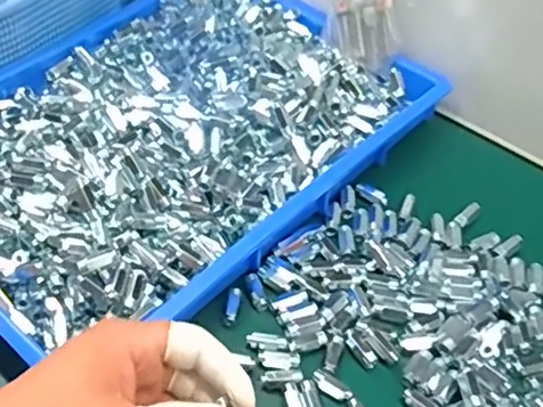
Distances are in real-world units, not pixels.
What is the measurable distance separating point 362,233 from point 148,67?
22.7cm

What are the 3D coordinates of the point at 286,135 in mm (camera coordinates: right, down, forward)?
(11, -54, 515)

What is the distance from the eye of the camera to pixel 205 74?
556 mm

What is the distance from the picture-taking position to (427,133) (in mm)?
612

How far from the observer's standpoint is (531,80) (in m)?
0.567

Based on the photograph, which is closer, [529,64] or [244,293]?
[244,293]

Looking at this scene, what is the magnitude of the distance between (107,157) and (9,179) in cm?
7.4

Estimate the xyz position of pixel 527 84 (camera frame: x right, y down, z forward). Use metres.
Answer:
(0.213, -0.098, 0.569)

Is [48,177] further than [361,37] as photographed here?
No

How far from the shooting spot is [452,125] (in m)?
0.605

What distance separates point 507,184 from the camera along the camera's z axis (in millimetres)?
588

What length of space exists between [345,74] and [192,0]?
17.8cm

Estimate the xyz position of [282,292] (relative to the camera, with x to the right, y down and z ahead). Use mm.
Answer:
(8, 64, 458)

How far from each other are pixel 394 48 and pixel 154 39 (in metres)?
0.216

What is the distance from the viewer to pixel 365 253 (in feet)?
1.599

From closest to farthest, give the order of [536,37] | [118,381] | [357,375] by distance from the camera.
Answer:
[118,381]
[357,375]
[536,37]

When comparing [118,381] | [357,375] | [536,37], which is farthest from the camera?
[536,37]

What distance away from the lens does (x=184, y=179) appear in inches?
18.59

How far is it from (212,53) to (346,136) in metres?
0.146

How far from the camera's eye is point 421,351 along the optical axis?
43.4cm

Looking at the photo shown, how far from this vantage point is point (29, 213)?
437 mm

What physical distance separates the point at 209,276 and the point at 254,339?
0.055 m

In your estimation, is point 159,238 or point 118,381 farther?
point 159,238
